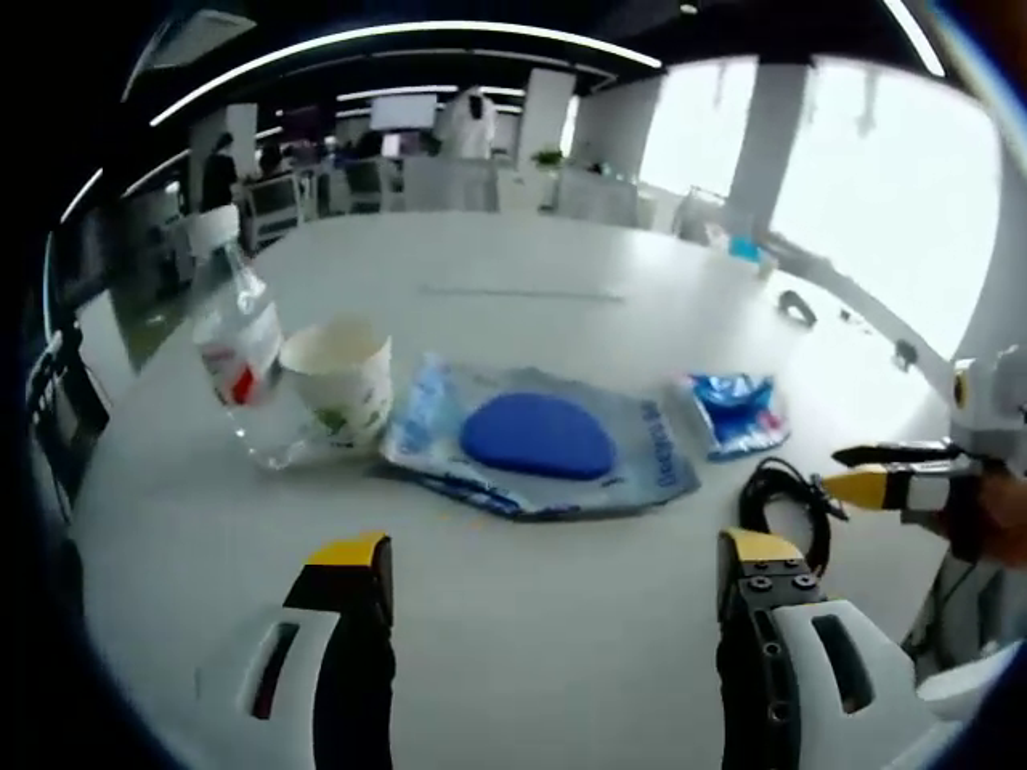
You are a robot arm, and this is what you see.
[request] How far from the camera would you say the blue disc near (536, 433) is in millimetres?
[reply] 243 millimetres.
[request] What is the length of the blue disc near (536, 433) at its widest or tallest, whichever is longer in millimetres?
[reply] 109 millimetres.
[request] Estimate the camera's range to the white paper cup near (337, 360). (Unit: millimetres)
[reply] 195 millimetres.
